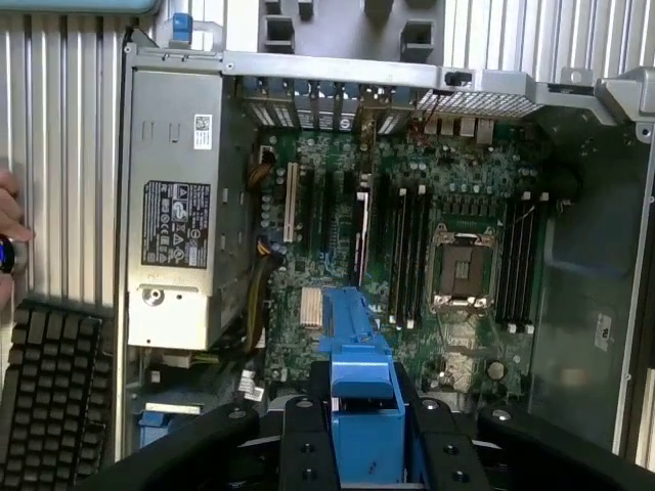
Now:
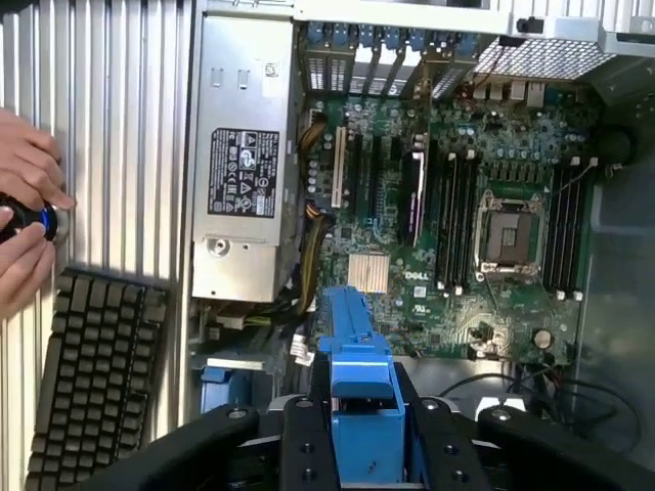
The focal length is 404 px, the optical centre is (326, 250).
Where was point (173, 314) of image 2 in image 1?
hidden
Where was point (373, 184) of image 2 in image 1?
[325, 219]
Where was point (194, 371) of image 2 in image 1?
[134, 415]
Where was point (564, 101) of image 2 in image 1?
[517, 135]
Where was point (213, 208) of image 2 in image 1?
[146, 259]
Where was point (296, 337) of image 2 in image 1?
[245, 372]
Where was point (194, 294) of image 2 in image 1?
[130, 342]
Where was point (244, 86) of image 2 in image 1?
[175, 139]
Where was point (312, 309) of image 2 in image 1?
[261, 345]
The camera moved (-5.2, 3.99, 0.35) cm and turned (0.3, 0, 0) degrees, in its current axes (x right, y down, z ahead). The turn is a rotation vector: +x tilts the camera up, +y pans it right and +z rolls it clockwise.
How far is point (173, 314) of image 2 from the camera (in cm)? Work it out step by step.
In image 1: hidden, so can't triangulate
Depth by eye ≈ 47.9 cm
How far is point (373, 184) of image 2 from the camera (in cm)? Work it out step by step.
In image 1: (325, 219)
Lens distortion: small
With the camera's turn undone = (325, 219) rotated by (-0.3, 0, 0) degrees = (325, 221)
Parallax in x = 325 − 373 = -48 px
Pixels from centre = 325 − 326 = -1 px
Depth = (focal length × move right − pixels from centre × move ahead) / parallax = (404 × (-5.2) − (-1) × 0.35) / (-48) = (-2100.8 − (-0.35)) / (-48) = -2100.45 / (-48) = 43.8 cm
